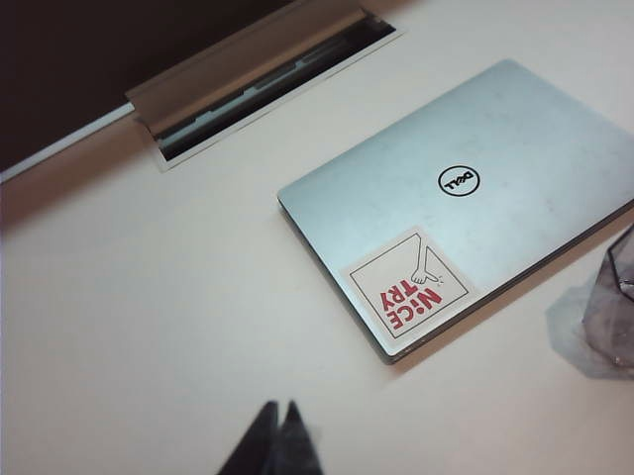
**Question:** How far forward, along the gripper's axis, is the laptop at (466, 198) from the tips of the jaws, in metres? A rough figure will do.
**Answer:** roughly 0.34 metres

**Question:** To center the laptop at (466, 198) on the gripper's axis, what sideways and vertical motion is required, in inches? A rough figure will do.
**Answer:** 6 inches to the right, then 4 inches down

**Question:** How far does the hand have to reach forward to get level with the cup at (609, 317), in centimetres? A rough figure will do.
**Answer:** roughly 23 centimetres

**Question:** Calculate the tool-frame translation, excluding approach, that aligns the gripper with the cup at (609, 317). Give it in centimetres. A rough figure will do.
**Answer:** 24 centimetres to the right, then 16 centimetres down

